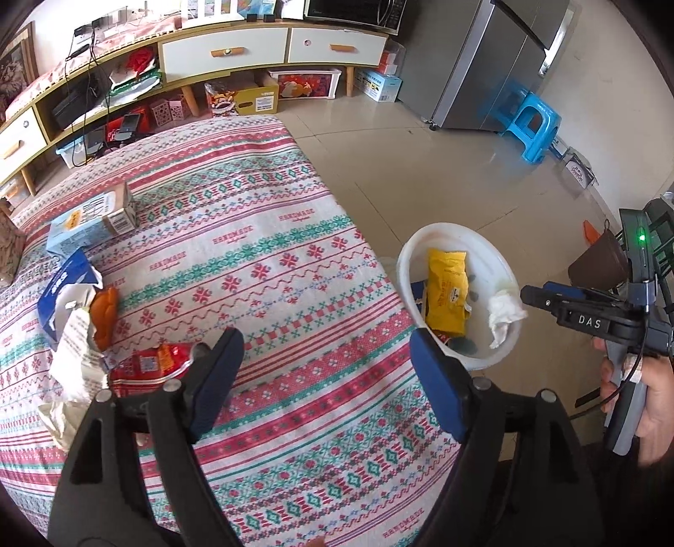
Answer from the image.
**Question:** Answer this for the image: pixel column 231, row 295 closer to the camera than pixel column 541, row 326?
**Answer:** Yes.

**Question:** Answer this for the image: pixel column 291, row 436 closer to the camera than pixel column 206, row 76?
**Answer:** Yes.

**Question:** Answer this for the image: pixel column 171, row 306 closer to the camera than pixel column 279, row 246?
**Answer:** Yes.

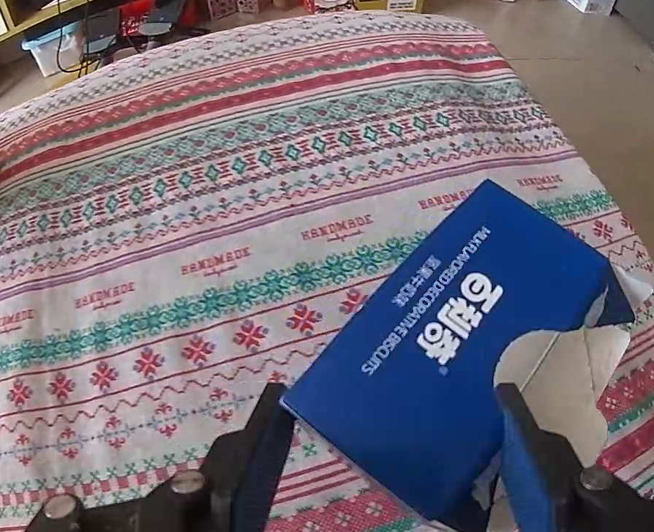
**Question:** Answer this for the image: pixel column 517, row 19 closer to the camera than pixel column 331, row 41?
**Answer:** No.

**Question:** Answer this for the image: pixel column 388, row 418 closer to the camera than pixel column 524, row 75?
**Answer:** Yes.

